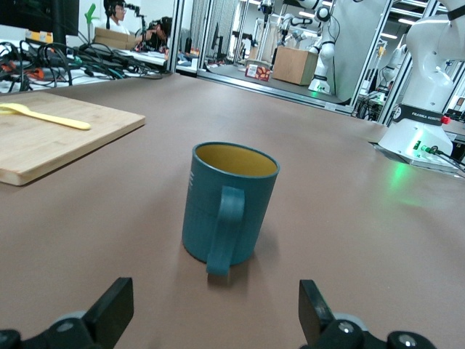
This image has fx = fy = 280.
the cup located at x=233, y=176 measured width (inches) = 2.9
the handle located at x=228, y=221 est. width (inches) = 0.7
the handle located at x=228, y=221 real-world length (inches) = 2.9
